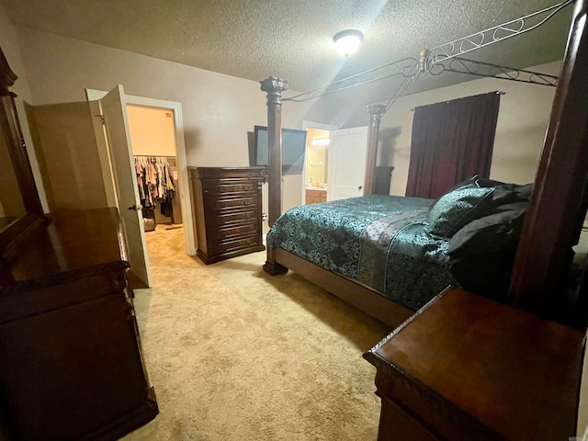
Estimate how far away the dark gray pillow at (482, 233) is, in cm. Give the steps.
Opposite edges: (447, 253), (527, 203)
Real size: about 47.1 cm
Apparent size = sqrt((527 - 447)^2 + (253 - 203)^2) = 94 px
Focal length: about 240 px
Depth = focal length * real size / apparent size = 240 * 47.1 / 94 = 120.3 cm
